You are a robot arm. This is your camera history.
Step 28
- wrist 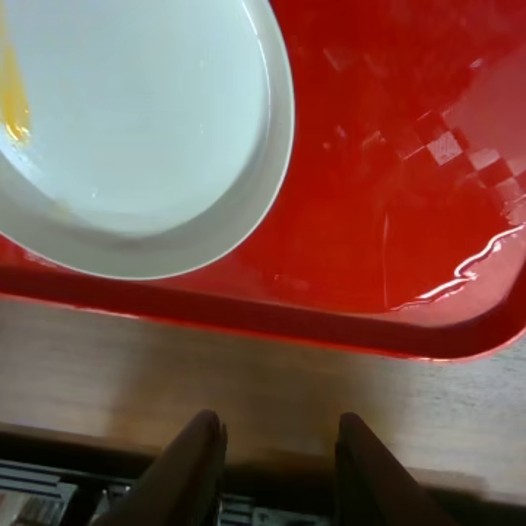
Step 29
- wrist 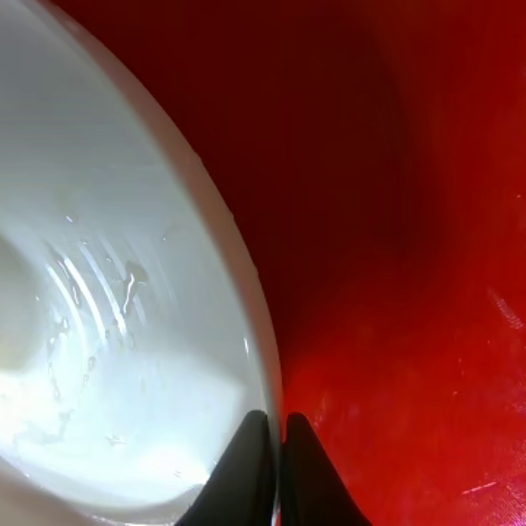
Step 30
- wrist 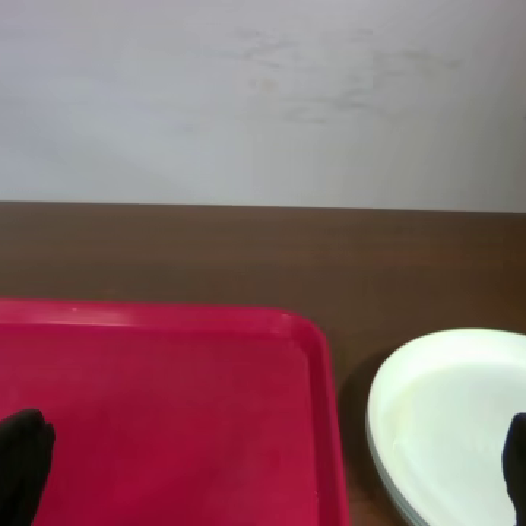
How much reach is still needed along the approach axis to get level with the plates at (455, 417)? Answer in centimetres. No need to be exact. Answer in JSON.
{"value_cm": 17}
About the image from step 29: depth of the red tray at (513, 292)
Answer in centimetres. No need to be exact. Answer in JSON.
{"value_cm": 8}
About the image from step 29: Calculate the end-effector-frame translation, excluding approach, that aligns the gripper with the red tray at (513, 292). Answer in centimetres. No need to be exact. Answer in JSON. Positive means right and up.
{"right_cm": 4, "up_cm": 3}
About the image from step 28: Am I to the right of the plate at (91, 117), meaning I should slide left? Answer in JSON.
{"value": true}
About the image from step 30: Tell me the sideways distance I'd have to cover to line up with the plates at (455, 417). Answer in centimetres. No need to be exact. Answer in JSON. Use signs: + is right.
{"right_cm": 12}
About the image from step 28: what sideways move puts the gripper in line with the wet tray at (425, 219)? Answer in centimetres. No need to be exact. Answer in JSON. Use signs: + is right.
{"right_cm": 8}
